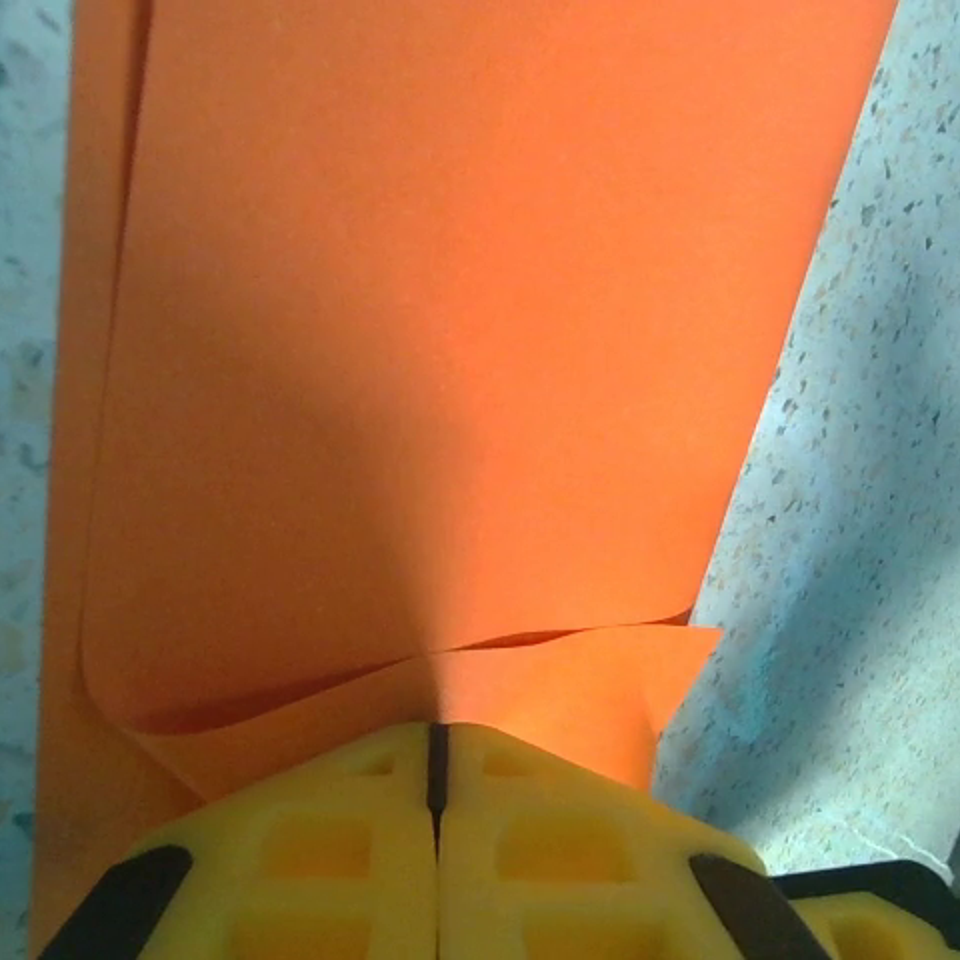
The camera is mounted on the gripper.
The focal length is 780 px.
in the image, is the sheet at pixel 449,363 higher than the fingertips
yes
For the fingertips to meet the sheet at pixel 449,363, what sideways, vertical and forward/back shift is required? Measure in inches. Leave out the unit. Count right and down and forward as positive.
[+0.0, -1.9, +0.2]
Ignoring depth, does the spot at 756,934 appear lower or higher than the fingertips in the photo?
lower
